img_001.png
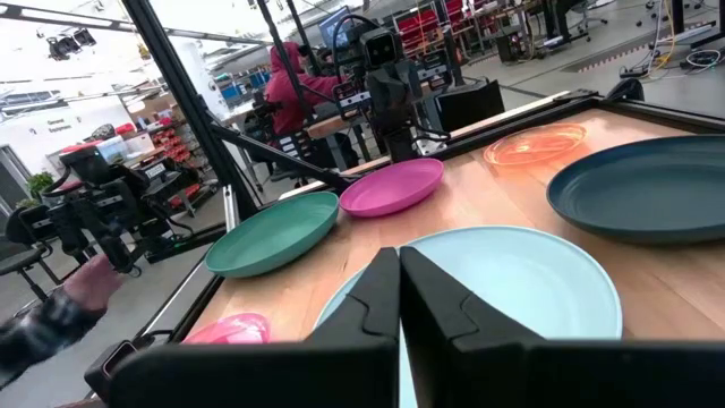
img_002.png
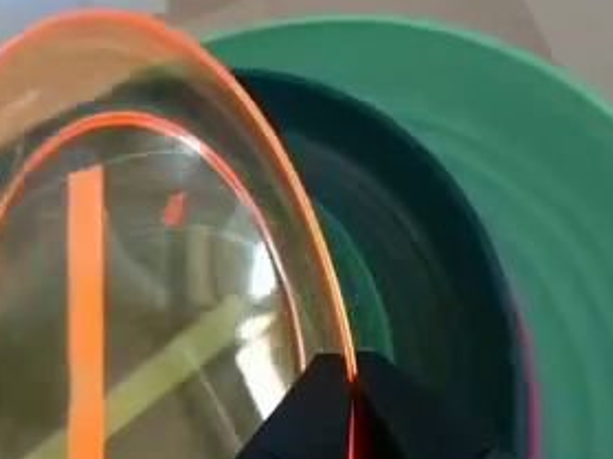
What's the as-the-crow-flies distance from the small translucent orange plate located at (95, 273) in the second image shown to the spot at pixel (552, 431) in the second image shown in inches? 4.5
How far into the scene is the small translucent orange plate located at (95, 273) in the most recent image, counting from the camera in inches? 5.9
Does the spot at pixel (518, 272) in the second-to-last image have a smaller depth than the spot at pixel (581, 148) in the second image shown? no
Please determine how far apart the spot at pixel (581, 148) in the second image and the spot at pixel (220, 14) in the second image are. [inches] 7.3
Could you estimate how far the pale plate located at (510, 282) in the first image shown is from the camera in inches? 13.6
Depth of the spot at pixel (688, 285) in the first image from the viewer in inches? 10.9
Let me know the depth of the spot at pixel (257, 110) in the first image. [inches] 80.1
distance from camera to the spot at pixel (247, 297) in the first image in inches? 20.9
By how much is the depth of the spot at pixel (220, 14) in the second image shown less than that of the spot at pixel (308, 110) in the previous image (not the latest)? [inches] 69.4
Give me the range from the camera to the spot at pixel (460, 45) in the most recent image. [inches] 8.0
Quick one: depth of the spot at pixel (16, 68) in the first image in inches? 139.7
